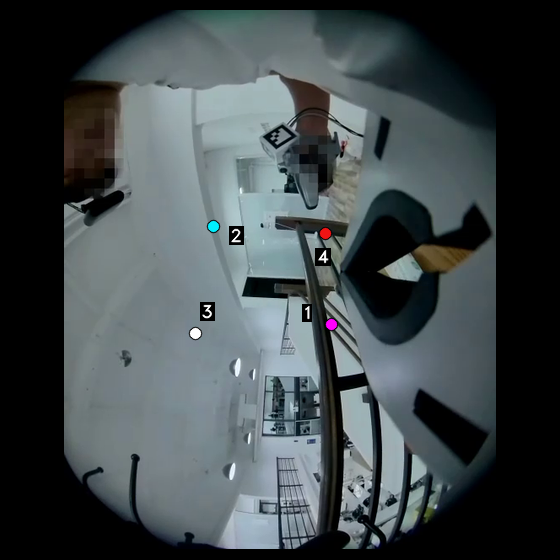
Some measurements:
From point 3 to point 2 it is 3.10 metres.
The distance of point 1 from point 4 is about 1.61 metres.
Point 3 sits 3.07 metres from the camera.
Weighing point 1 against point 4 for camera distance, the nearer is point 4.
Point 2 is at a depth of 1.64 metres.
